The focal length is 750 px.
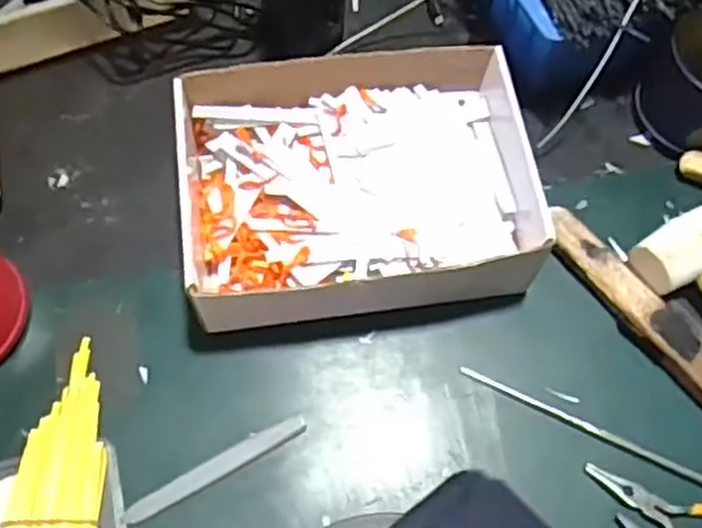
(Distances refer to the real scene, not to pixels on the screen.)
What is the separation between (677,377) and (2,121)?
54.7cm

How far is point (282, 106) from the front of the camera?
0.578 m

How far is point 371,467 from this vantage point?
1.658 feet

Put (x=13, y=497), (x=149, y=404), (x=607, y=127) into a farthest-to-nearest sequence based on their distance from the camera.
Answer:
(x=607, y=127) → (x=149, y=404) → (x=13, y=497)

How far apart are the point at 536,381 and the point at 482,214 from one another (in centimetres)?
12.7

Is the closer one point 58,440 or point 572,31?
point 58,440

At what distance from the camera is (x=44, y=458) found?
0.485m

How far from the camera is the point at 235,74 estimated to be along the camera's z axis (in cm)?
55.3

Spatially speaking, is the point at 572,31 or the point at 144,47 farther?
the point at 144,47

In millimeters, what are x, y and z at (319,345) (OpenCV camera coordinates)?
(-23, 59, 545)

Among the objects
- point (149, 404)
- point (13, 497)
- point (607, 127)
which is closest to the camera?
point (13, 497)

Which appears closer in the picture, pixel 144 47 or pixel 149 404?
pixel 149 404

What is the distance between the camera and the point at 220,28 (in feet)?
2.122

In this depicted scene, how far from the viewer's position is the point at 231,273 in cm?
53.8

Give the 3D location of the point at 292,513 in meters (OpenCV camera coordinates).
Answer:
(-0.038, 0.165, 0.495)

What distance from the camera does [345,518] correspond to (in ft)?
1.617

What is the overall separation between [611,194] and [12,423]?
0.479 meters

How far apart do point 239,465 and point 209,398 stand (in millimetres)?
52

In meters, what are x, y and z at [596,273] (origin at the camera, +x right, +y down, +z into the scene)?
(0.180, 0.007, 0.551)

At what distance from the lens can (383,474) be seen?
1.653 ft

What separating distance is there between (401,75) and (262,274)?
186 mm

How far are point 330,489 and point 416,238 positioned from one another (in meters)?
0.184

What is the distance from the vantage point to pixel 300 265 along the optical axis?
1.726 ft
